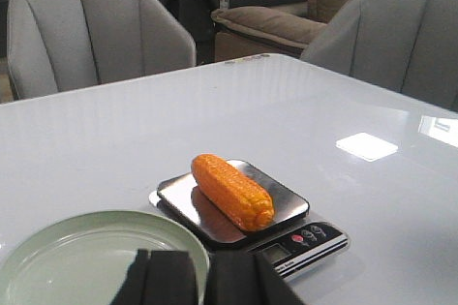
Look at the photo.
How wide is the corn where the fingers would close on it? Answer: ~0.044 m.
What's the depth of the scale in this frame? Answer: ~0.501 m.
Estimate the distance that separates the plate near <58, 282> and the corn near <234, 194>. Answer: ~0.192 m.
